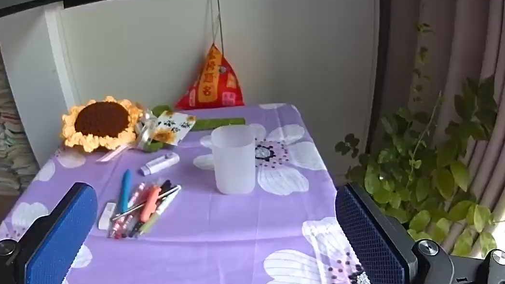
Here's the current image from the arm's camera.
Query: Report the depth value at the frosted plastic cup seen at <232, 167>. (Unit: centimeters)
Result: around 45 centimeters
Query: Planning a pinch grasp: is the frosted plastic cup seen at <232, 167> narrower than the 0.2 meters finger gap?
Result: yes
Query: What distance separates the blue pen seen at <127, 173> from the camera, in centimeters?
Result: around 53 centimeters
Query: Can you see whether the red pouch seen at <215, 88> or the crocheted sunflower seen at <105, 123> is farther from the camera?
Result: the red pouch
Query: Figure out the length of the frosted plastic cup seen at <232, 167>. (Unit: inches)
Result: around 4 inches
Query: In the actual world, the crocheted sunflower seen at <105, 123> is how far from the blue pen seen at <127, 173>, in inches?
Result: around 5 inches
